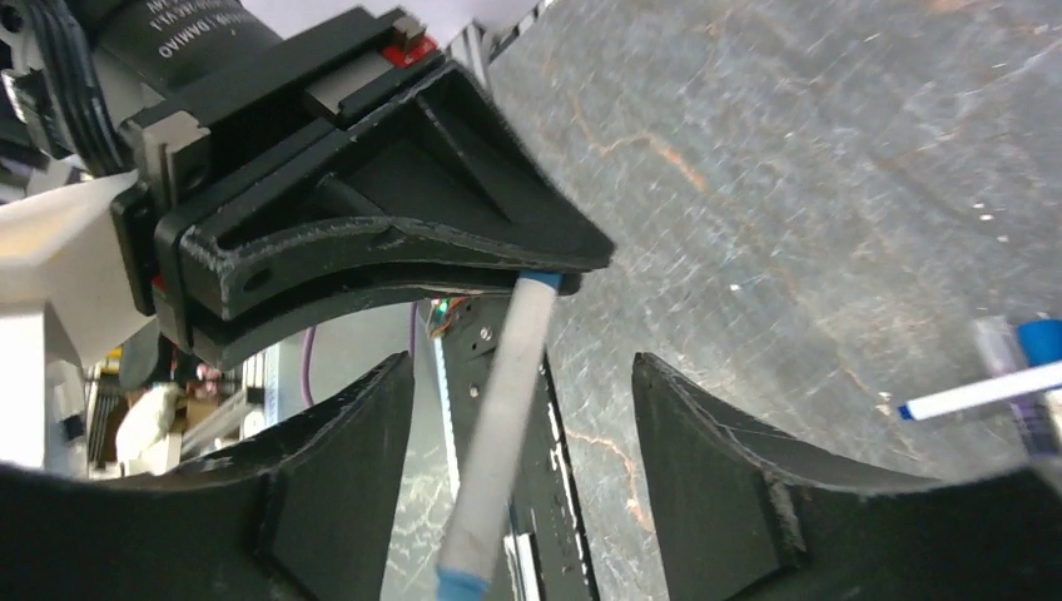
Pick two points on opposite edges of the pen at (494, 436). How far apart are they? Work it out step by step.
Actual size ≈ 1.4 cm
Edge pixels: (473, 431), (524, 443)
Apparent size = √((524 - 473)² + (443 - 431)²) = 52 px
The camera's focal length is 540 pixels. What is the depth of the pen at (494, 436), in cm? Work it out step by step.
Distance from the camera = focal length × actual size / apparent size = 540 × 1.4 / 52 = 14.5 cm
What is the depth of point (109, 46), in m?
0.128
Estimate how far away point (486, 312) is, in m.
0.498
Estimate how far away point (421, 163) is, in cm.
15.8
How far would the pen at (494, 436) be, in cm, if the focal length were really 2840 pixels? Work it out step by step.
Distance from the camera = focal length × actual size / apparent size = 2840 × 1.4 / 52 = 76.5 cm
